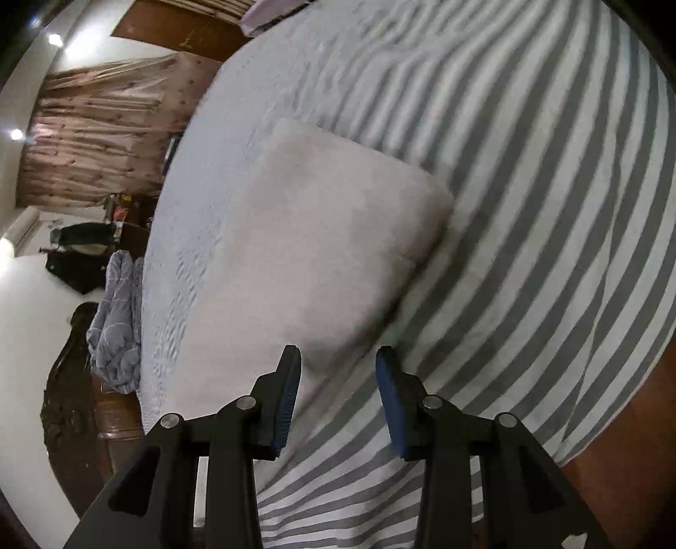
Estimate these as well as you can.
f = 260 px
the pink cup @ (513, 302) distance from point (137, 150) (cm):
Pink cup not found.
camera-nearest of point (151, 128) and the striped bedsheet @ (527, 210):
striped bedsheet @ (527, 210)
